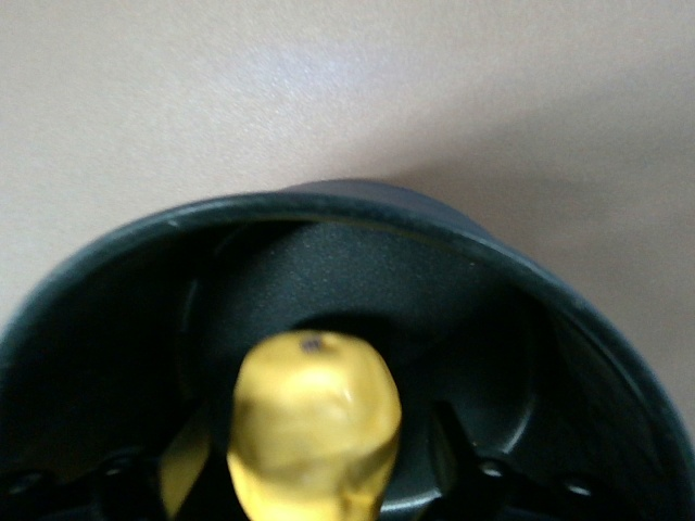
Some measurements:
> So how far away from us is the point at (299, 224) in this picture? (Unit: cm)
Around 16.6cm
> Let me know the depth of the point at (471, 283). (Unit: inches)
Around 6.5in
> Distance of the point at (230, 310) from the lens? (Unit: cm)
Around 17.9cm
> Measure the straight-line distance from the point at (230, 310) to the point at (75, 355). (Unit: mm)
Around 68mm
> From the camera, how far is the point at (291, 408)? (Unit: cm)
Around 13.7cm
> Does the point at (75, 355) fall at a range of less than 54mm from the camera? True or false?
False
